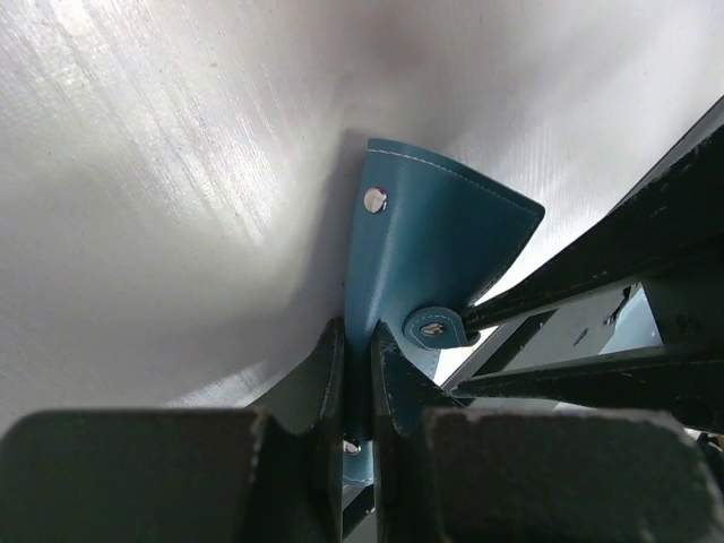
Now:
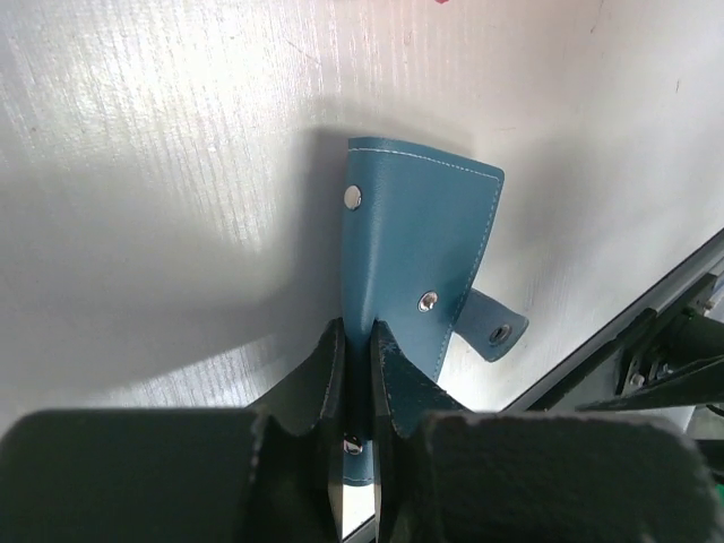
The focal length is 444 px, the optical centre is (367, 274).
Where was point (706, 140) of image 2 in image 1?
out of view
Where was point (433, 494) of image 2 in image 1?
on the gripper
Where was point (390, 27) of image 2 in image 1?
out of view
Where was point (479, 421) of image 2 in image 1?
on the gripper
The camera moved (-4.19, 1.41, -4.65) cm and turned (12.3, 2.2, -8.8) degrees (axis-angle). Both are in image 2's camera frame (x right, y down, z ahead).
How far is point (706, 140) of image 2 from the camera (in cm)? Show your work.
In image 1: out of view, so can't triangulate
Depth by eye: about 32.3 cm
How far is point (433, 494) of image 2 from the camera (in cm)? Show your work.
In image 1: it moves with the camera, so can't triangulate
Depth by eye: about 3.1 cm
